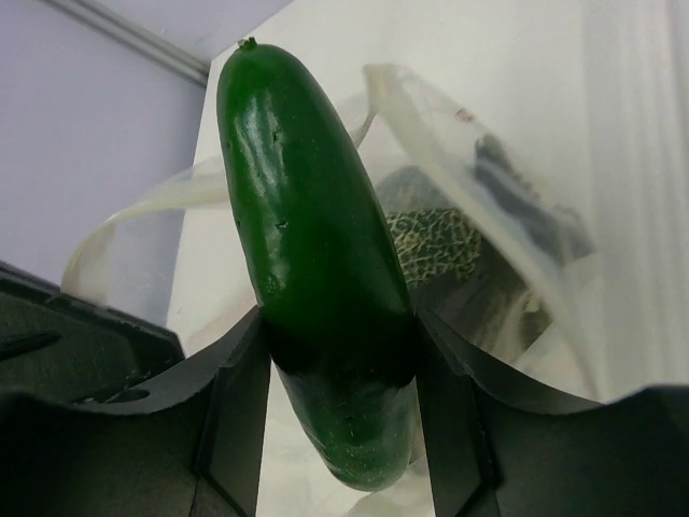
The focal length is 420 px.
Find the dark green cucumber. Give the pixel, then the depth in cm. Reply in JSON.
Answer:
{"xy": [312, 236], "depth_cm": 10.5}

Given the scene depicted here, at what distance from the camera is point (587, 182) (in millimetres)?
279

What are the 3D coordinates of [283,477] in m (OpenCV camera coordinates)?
(-0.064, 0.209, 0.409)

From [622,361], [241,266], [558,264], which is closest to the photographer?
[622,361]

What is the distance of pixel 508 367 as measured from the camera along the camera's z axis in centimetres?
9.2

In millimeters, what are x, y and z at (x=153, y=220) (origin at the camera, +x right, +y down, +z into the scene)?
(-322, -70, 690)

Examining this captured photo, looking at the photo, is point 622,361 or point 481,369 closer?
point 481,369

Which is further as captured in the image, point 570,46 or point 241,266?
point 241,266

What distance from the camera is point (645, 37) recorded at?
0.897 feet

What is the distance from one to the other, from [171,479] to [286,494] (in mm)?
386

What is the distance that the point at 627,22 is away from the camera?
0.929ft

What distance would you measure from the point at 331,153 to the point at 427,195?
0.510ft

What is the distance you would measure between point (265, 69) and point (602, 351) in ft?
0.828

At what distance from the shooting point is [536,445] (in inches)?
2.19

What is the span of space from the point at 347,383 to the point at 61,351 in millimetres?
84

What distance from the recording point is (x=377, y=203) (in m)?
0.117

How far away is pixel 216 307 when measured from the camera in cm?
55.0

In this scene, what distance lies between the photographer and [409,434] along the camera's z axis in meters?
0.153
